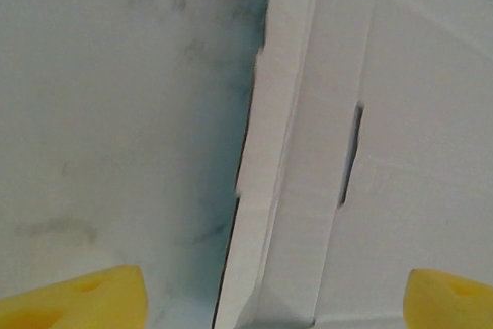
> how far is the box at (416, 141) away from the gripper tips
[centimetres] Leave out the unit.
11.2
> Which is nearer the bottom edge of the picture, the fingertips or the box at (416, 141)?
the fingertips
